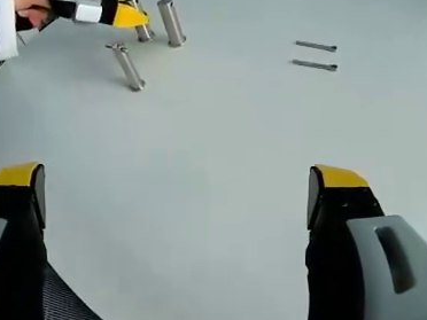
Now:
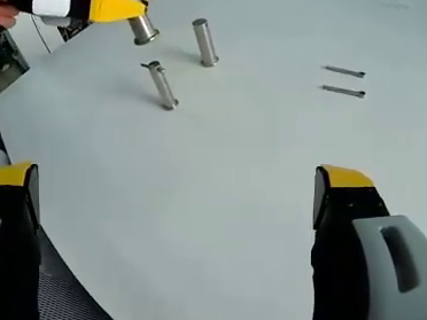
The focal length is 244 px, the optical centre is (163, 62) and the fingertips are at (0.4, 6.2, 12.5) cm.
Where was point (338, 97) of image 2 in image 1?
[309, 72]
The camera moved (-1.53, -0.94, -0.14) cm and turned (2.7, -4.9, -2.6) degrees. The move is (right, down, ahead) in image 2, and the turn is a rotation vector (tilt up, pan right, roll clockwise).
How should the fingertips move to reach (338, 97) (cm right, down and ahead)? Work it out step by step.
Same point in image 1: (309, 72)
Lens distortion: too large to triangulate
Depth ≈ 21.1 cm
Right of the camera ≈ 18.7 cm
Down from the camera ≈ 3.8 cm
From the fingertips = (right, down, depth) − fingertips = (18.7, 3.8, 21.1) − (0.4, 6.2, 12.5) = (18.3, -2.4, 8.6) cm
Is that point where the fingertips would close? no
